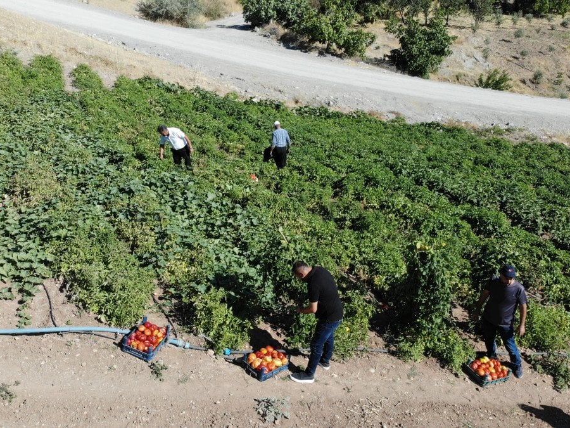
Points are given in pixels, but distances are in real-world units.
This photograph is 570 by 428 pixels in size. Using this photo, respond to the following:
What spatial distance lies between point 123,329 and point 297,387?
270 centimetres

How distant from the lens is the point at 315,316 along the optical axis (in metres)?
6.70

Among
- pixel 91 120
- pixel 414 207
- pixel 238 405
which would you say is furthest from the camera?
pixel 91 120

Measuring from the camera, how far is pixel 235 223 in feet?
32.7

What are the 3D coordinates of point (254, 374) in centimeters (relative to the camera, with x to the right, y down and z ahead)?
(-44, 226, 682)

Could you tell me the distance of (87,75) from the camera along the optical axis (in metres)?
20.9

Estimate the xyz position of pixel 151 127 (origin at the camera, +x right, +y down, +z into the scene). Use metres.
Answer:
(-4.58, -2.96, 16.34)

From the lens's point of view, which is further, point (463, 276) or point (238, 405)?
point (463, 276)

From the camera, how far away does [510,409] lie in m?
7.08

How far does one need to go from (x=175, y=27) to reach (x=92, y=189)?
2782 centimetres

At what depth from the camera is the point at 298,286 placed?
7523mm

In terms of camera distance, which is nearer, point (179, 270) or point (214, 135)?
point (179, 270)

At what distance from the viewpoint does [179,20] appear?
35.9 m

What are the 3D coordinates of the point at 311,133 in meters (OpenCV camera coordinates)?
(1.04, -3.21, 19.39)

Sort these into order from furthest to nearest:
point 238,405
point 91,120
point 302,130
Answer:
point 302,130 → point 91,120 → point 238,405

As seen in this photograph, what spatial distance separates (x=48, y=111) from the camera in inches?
611

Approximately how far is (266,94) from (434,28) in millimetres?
16207

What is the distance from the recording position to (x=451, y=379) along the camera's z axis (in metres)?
7.43

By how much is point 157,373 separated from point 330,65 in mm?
27686

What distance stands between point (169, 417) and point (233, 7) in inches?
1876

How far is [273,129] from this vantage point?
61.8 ft

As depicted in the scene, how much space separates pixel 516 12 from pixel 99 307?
56.9 metres

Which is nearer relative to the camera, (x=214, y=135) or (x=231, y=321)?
(x=231, y=321)
